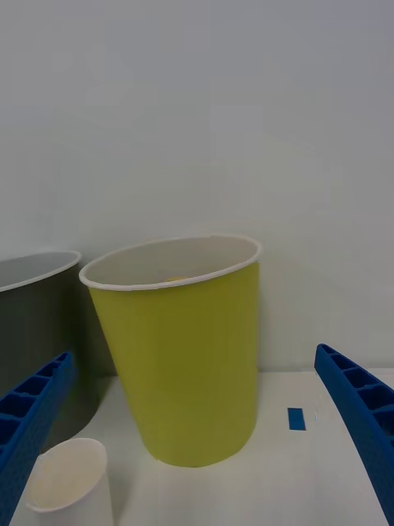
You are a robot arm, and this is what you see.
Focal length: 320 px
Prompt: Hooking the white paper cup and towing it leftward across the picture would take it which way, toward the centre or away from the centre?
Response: Away from the centre.

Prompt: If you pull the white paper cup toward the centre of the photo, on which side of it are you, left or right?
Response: Right.

